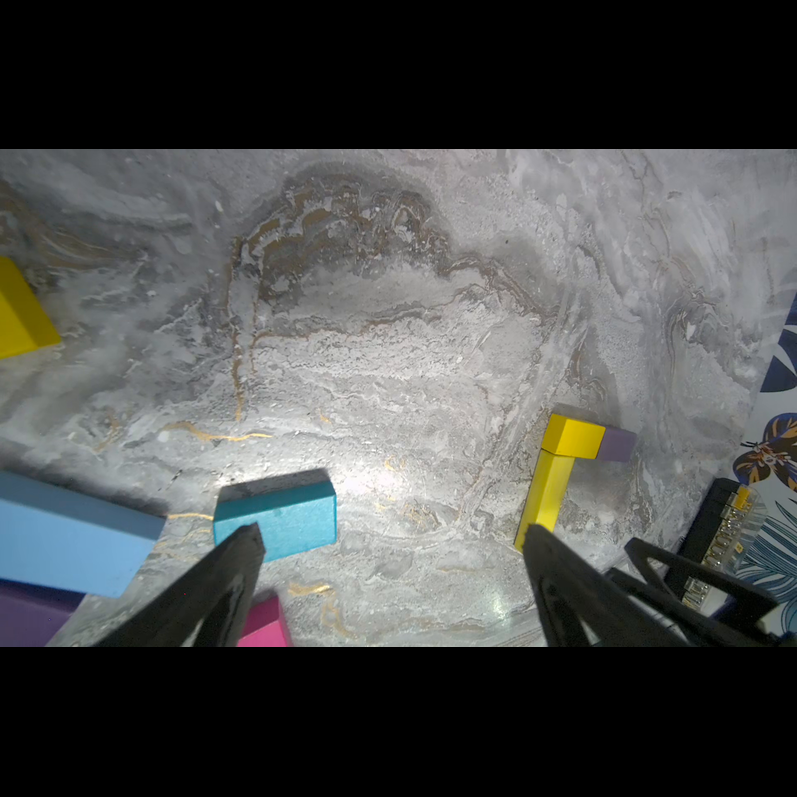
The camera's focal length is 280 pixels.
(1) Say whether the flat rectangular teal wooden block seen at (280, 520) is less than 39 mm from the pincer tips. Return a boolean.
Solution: false
